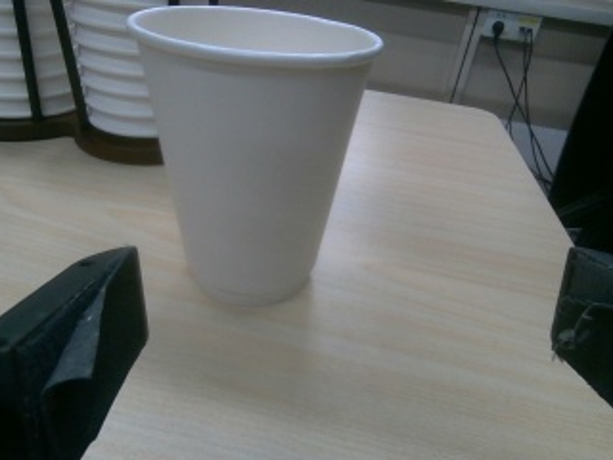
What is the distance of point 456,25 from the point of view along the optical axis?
1.452 metres

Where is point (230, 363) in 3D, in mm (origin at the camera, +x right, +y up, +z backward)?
(-28, -50, -156)

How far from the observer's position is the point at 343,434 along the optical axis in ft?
0.448

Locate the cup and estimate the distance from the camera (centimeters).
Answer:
[251,154], 13.6 centimeters

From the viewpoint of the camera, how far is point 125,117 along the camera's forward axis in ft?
0.887

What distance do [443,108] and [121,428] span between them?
0.449 m

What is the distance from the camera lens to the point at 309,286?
19.8cm

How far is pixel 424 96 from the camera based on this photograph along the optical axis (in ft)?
5.222

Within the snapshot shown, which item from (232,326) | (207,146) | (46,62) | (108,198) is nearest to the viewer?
(207,146)

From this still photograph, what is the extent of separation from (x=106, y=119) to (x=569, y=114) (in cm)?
173.0

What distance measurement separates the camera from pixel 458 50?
1.492m

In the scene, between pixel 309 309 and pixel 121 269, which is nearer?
pixel 121 269

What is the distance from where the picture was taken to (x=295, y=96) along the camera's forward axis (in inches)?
4.87

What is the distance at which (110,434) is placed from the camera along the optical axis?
0.130 metres

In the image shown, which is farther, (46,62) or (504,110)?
(504,110)

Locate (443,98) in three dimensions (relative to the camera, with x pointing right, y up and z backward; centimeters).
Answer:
(52.4, 50.2, -158.7)

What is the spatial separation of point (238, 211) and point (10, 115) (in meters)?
0.239

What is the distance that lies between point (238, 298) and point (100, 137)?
0.176m
